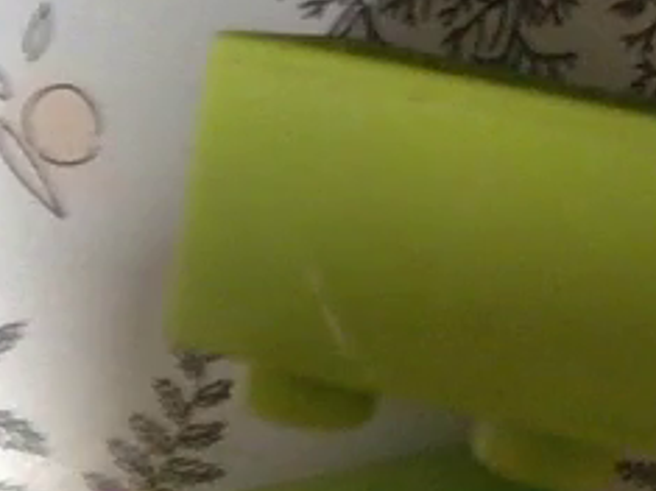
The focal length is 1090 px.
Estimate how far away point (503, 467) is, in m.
0.068
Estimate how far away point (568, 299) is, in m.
0.062
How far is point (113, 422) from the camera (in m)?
0.099
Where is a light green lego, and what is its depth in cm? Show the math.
Pixel: (503, 249)
Endpoints: (422, 400), (491, 72)
Apparent size = √((491 - 422)² + (400 - 72)²) = 335 px
Physical size ≈ 1.9 cm
Depth = focal length × physical size / apparent size = 1090 × 1.9 / 335 = 6.2 cm
